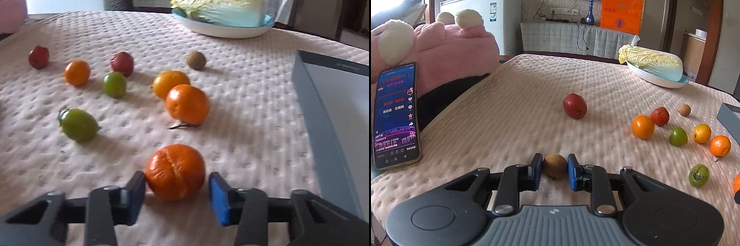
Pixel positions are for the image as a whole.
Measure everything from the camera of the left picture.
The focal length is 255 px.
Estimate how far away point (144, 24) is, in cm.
49.3
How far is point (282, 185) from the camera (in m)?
0.173
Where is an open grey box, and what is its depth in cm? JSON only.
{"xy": [329, 144], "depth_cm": 15.8}
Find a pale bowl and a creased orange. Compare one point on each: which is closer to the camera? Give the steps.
Pale bowl: pixel (224, 32), depth ≈ 40.5 cm
Creased orange: pixel (174, 172), depth ≈ 13.3 cm
Comparison: 13.3 < 40.5
Answer: creased orange
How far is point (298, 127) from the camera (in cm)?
23.1
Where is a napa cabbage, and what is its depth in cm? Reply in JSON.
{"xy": [216, 4], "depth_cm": 43.5}
